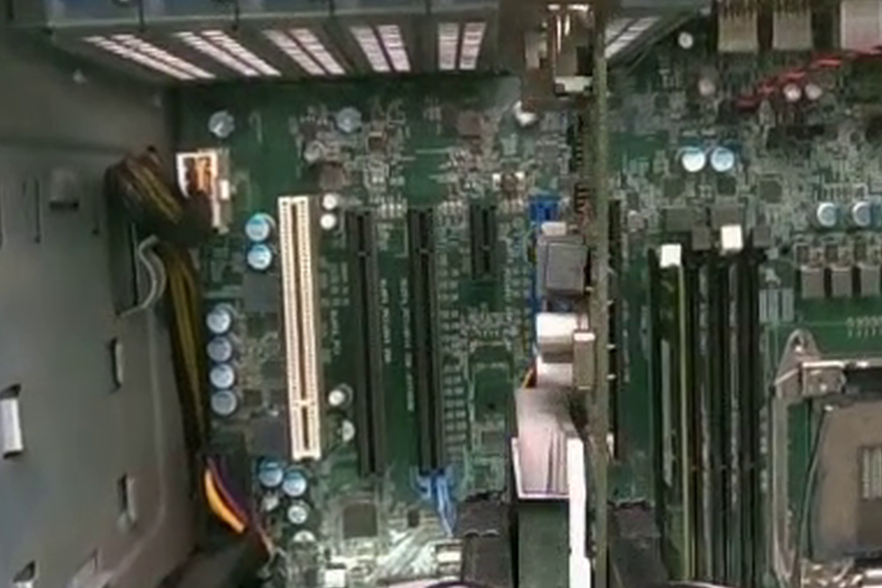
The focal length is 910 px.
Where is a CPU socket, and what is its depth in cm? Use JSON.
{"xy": [878, 438], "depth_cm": 31.7}
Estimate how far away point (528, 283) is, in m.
0.306
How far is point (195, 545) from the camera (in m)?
0.300
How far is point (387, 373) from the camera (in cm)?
30.7
